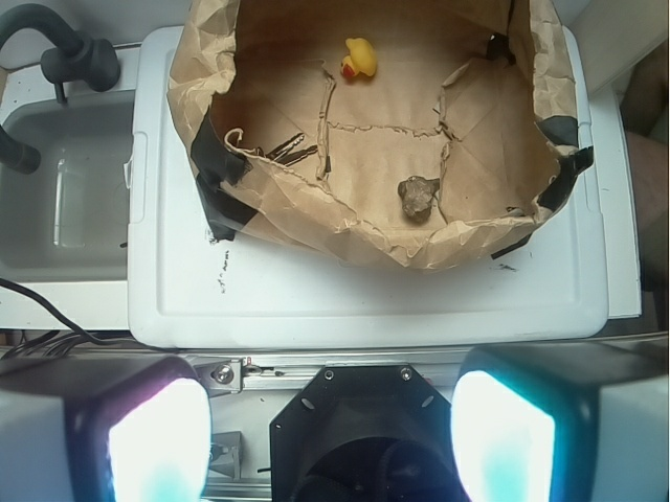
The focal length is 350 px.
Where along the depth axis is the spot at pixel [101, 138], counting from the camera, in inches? Around 14.1 inches
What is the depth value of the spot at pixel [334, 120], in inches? Around 12.0 inches
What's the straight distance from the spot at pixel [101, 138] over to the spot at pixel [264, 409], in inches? Around 12.9 inches
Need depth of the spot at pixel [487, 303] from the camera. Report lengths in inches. Around 11.3 inches
